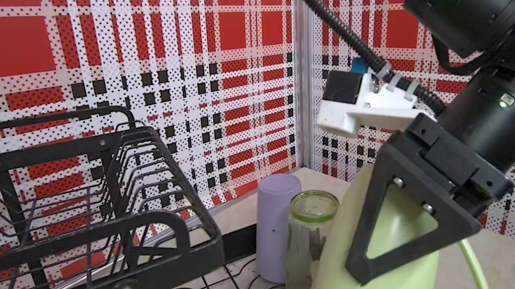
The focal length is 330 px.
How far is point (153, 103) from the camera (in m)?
0.61
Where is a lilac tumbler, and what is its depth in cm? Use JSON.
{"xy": [279, 186], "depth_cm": 45.8}
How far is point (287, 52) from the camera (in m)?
0.83
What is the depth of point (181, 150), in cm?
68.0
